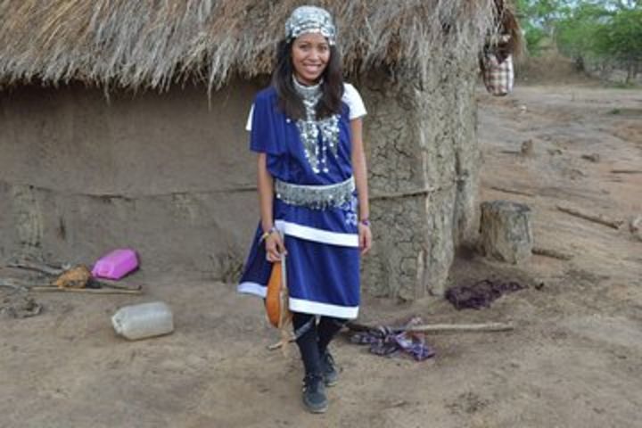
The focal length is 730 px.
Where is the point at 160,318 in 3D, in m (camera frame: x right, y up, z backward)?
(-0.88, -0.58, -3.99)

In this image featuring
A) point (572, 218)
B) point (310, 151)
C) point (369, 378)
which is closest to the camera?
point (310, 151)

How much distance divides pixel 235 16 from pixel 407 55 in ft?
3.59

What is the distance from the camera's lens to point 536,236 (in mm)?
5480

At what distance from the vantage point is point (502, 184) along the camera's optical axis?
778 cm

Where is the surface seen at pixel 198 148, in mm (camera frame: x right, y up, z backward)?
(-781, 418, -4621)

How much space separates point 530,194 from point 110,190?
13.9ft

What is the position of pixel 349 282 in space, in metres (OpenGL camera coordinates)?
(0.11, -0.27, -2.91)

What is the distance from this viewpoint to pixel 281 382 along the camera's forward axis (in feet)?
11.2

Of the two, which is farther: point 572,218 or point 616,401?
point 572,218

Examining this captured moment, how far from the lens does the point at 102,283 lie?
4.79 metres

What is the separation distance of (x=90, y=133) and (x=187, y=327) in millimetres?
1641

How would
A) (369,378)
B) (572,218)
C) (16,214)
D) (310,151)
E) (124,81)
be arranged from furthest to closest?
1. (572,218)
2. (16,214)
3. (124,81)
4. (369,378)
5. (310,151)

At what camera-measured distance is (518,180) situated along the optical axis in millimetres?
8164

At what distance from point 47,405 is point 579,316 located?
283cm

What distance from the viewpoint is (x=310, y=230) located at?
9.27 ft

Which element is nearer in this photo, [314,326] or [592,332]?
[314,326]

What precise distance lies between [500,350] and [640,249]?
8.10 ft

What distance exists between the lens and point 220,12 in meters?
4.25

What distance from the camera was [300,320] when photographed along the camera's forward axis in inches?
115

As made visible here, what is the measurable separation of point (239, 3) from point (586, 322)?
8.80 feet

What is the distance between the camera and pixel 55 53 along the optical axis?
444cm

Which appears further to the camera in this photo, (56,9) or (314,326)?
(56,9)
